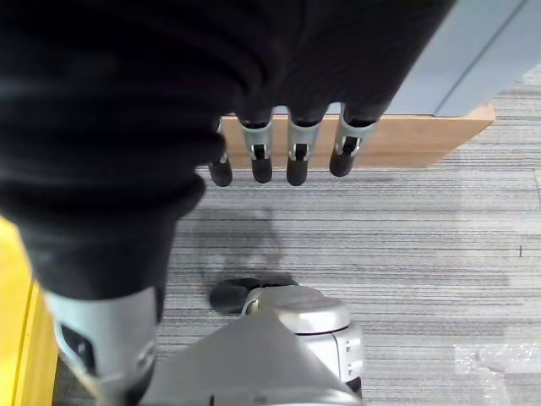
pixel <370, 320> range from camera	54.3 cm
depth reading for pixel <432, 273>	55.7 cm
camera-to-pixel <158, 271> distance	8.0 cm
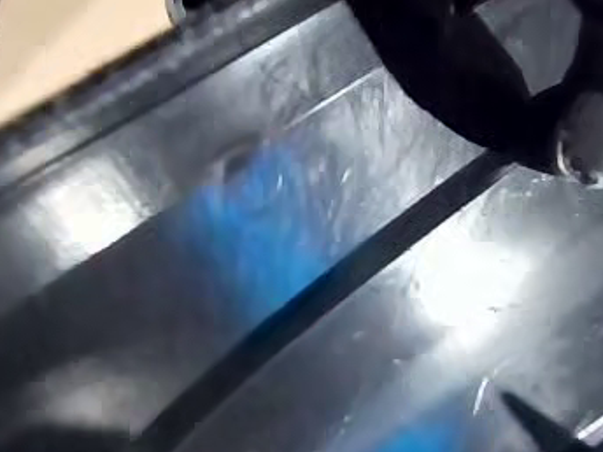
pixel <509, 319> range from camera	19.6 cm
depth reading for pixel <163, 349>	13.3 cm
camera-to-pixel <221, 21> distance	10.3 cm
